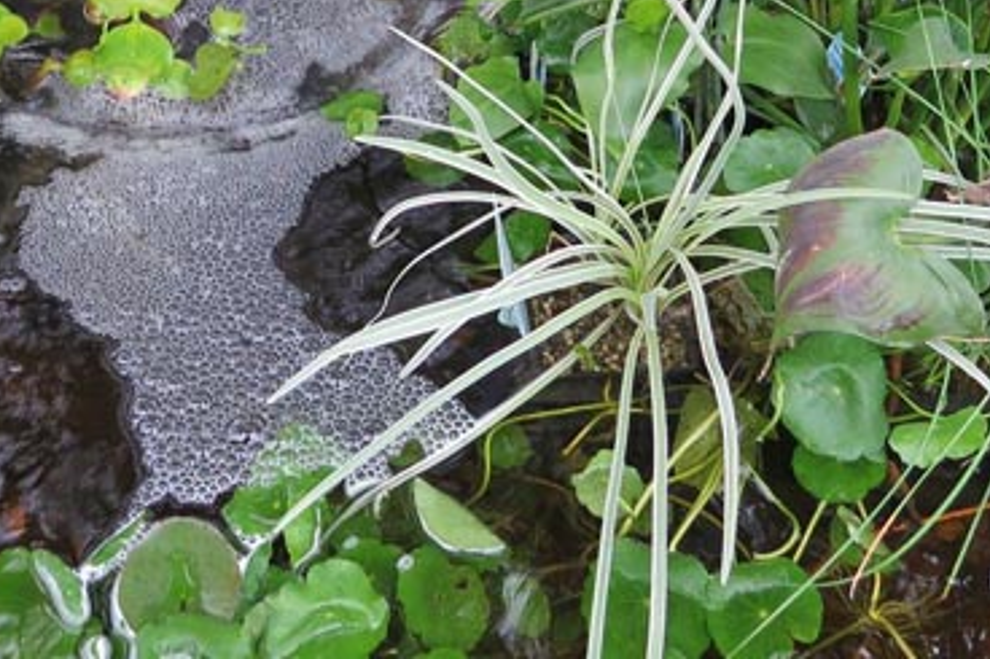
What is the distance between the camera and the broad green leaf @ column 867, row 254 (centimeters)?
96.9 cm.
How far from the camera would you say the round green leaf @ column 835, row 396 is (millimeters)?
1066 mm.
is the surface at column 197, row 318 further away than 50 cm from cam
Yes.
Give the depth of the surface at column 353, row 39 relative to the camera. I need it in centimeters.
145.9 cm.
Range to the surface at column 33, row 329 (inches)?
48.9 in.
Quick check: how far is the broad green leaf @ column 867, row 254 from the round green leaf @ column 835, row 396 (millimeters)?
120 mm.
